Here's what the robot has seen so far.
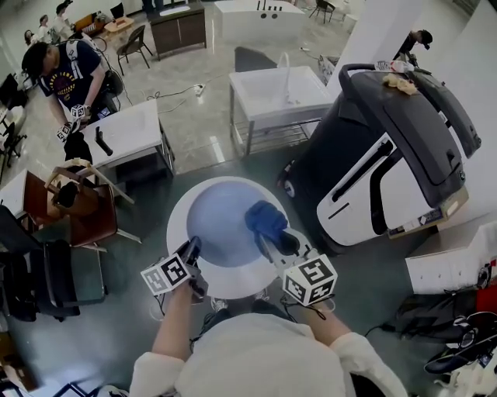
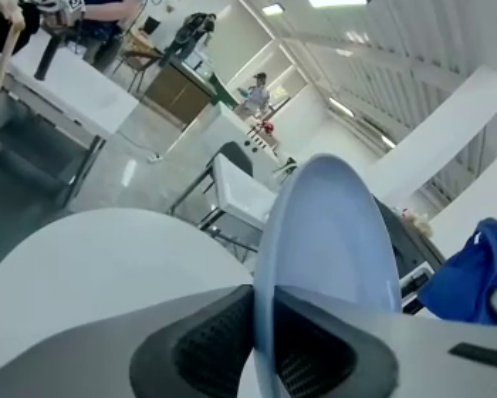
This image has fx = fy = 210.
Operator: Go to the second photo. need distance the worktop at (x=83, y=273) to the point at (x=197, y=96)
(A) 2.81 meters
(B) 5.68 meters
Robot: A
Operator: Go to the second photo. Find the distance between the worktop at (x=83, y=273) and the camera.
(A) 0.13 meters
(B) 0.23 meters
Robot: B
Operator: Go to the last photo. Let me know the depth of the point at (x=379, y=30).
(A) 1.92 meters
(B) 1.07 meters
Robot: A
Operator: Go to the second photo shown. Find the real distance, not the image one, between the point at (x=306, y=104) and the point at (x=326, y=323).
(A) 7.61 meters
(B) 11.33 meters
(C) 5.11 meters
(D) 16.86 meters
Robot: C
